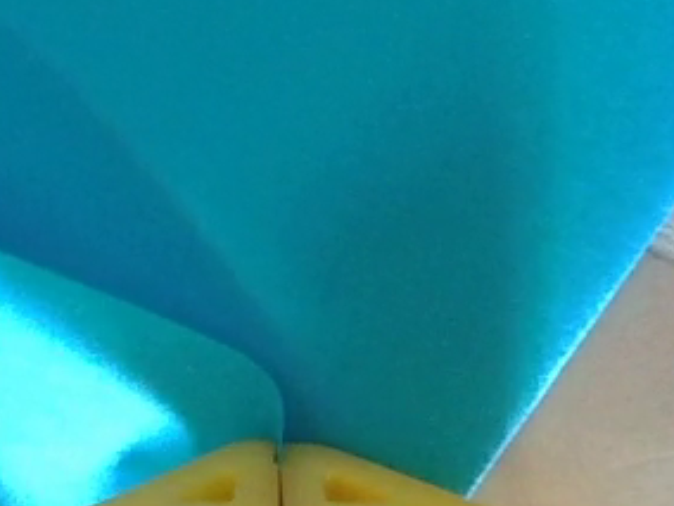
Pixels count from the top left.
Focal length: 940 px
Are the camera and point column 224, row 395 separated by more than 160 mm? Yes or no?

no

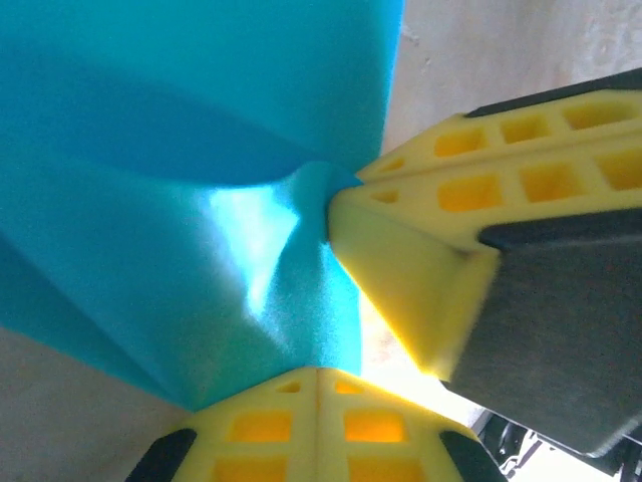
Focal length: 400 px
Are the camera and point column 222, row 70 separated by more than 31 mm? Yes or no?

yes

